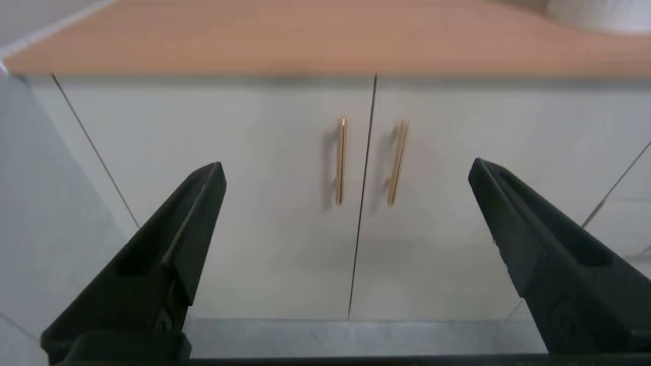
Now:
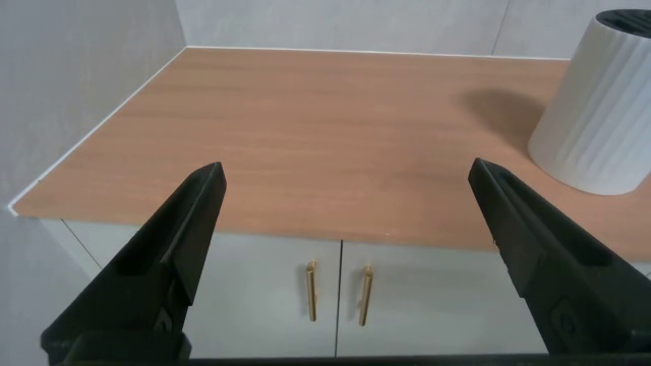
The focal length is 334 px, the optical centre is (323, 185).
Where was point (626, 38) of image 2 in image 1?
out of view
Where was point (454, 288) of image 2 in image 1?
[488, 145]
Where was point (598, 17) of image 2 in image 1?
out of view
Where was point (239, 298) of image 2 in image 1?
[258, 188]
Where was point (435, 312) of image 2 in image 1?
[465, 190]
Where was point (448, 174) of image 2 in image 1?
[475, 25]
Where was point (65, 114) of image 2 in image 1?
out of view
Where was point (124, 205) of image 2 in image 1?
[136, 52]
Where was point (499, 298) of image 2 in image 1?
[532, 159]
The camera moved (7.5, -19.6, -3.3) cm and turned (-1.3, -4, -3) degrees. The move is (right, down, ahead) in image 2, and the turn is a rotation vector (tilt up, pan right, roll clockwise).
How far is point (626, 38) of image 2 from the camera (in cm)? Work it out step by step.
Same point in image 1: out of view, so can't triangulate
Estimated depth ≈ 35.9 cm
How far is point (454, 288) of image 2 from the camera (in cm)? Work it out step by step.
Same point in image 1: (488, 145)
Lens distortion: small
With the camera's turn undone = (488, 145) rotated by (1.3, 4, 3) degrees = (521, 145)
Parallax in y = 145 - 288 = -143 px
Pixels from centre = 145 - 185 = -40 px
Depth = (focal length * move down - pixels from centre * move ahead) / parallax = (334 * (-19.6) - (-40) * (-3.3)) / (-143) = (-6546.4 - 132) / (-143) = -6678.4 / (-143) = 46.7 cm
